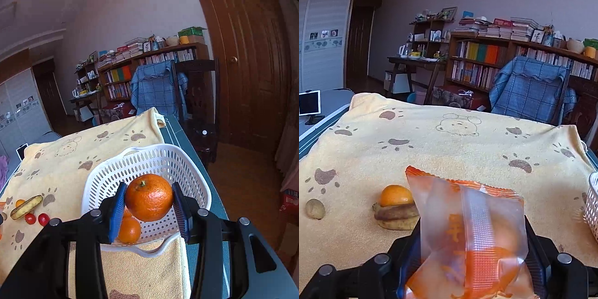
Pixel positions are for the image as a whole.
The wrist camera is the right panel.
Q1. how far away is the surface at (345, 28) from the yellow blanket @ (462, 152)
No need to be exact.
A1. 3700 mm

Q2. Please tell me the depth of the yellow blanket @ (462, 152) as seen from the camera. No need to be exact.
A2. 373 mm

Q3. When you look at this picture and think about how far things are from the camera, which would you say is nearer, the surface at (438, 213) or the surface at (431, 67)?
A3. the surface at (438, 213)

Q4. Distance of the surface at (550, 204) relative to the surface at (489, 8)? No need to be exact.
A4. 2226 mm

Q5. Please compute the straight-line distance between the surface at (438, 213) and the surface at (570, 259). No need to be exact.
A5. 64 mm

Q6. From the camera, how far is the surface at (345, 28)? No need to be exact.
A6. 2718 mm

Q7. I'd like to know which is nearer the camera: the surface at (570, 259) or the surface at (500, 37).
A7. the surface at (570, 259)

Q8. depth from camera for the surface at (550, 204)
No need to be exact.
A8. 278 mm

